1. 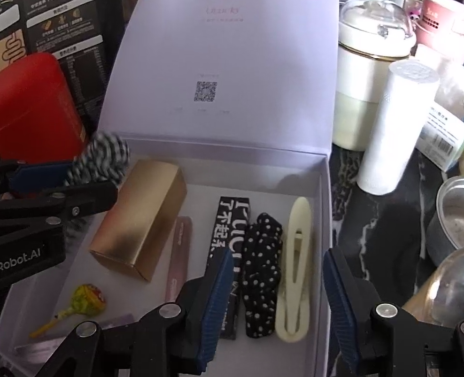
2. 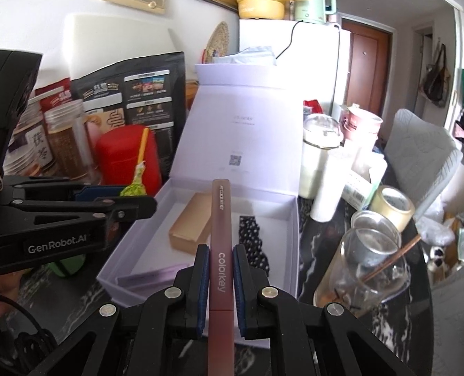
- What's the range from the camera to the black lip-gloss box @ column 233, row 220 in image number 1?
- 23.2 cm
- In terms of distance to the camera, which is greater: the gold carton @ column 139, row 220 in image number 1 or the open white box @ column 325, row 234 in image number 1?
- the gold carton
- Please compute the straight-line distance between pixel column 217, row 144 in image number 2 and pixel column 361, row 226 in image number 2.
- 29.3 cm
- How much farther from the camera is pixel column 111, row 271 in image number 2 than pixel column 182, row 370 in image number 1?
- 14.9 cm
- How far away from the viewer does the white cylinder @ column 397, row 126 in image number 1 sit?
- 20.4 cm
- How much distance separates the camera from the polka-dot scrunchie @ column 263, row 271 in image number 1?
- 19.6 cm
